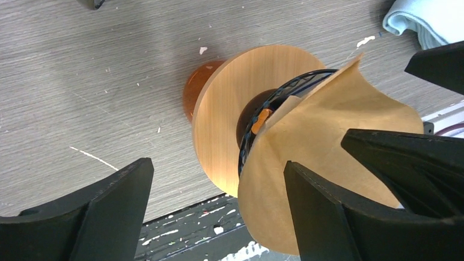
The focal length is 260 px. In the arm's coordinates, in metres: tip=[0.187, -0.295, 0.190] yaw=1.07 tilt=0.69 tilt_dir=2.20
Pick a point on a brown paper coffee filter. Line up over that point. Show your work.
Brown paper coffee filter: pixel (327, 163)
Spot straight below the gripper: (201, 148)
Gap right in the picture ≈ 0.053 m
Gap up in the picture ≈ 0.005 m (as if seen from straight overhead; perspective puts the point's pixel below the landing spot)
Picture right, in the arm's axes = (cos(yaw), sin(yaw)) = (cos(1.07), sin(1.07)) = (0.480, 0.877)
Picture up, in the arm's axes = (-sin(yaw), cos(yaw)) = (-0.877, 0.480)
Move = gap right · picture right + gap up · picture up = 0.053 · (0.480, 0.877) + 0.005 · (-0.877, 0.480) = (0.021, 0.049) m
New position = tip + move = (0.187, -0.295) + (0.021, 0.049) = (0.208, -0.246) m
Length of the move = √(0.021² + 0.049²) = 0.053 m
Lined up already (within 0.02 m)? 0.053 ≥ 0.02, so no
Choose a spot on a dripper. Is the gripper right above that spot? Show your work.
Dripper: pixel (219, 121)
Spot straight below the gripper: (201, 148)
Gap right in the picture ≈ 0.013 m
Gap up in the picture ≈ 0.018 m
Picture right, in the arm's axes = (cos(yaw), sin(yaw)) = (cos(1.07), sin(1.07)) = (0.480, 0.877)
Picture up, in the arm's axes = (-sin(yaw), cos(yaw)) = (-0.877, 0.480)
Move = gap right · picture right + gap up · picture up = 0.013 · (0.480, 0.877) + 0.018 · (-0.877, 0.480) = (-0.010, 0.020) m
New position = tip + move = (0.187, -0.295) + (-0.010, 0.020) = (0.177, -0.275) m
Length of the move = √((-0.010)² + 0.020²) = 0.022 m
Lined up (within 0.02 m)? 0.022 ≥ 0.02, so no
